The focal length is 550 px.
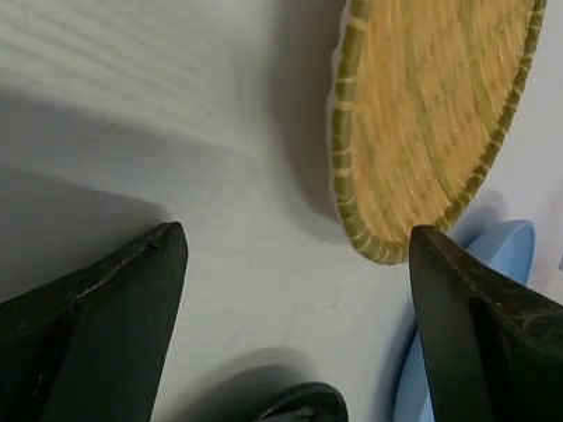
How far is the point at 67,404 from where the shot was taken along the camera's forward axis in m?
0.09

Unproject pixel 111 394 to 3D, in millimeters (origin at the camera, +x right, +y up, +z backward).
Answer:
(-31, -33, -103)

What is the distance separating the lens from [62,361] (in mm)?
84

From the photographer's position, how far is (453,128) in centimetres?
24.8

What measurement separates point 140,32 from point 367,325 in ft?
0.67

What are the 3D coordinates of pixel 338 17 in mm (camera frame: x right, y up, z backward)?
(18, 62, -172)

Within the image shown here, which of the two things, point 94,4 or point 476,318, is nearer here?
point 476,318

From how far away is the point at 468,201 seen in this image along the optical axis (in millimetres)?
275

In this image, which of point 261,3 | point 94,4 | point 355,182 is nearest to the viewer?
point 94,4

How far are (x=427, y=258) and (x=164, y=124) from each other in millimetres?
71

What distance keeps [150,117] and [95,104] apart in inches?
0.59

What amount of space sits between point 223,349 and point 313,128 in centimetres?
8.1

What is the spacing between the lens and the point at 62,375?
0.275ft

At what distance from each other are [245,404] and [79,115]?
139 mm

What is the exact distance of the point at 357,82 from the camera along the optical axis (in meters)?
0.17

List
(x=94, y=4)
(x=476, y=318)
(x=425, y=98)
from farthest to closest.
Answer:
1. (x=425, y=98)
2. (x=94, y=4)
3. (x=476, y=318)

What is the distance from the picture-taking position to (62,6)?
0.349ft

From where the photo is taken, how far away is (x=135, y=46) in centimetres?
12.2

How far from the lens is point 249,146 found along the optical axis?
0.16 meters

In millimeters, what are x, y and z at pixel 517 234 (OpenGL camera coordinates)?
(176, -18, -401)

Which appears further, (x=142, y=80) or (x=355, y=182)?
(x=355, y=182)

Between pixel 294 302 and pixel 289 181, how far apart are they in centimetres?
5.6
